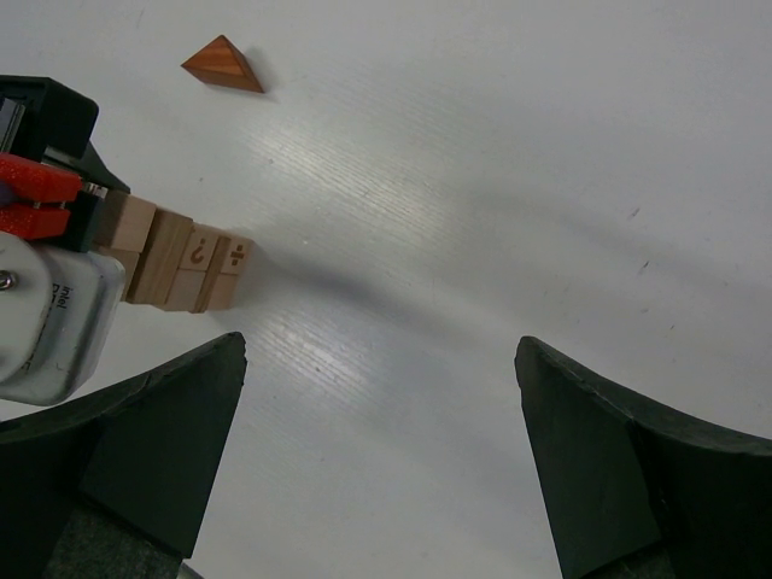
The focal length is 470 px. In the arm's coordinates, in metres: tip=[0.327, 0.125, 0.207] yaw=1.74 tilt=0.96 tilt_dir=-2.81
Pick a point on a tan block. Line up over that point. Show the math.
Tan block: at (127, 214)
Spot straight below the gripper: (452, 329)
Error right in the image: about -0.159 m
Error up in the image: about 0.063 m
Image right, in the arm's axes = (cos(yaw), sin(yaw)) = (cos(1.74), sin(1.74)) = (-0.168, 0.986)
Image up, in the arm's axes = (-sin(yaw), cos(yaw)) = (-0.986, -0.168)
Move = error right * image right + error up * image up = -0.159 * (-0.168, 0.986) + 0.063 * (-0.986, -0.168) = (-0.035, -0.167) m
Target = tip + move = (0.327, 0.125) + (-0.035, -0.167) = (0.292, -0.042) m
Length of the move = sqrt((-0.035)^2 + (-0.167)^2) = 0.171 m
Lined up already (within 0.02 m)? 0.171 >= 0.02, so no
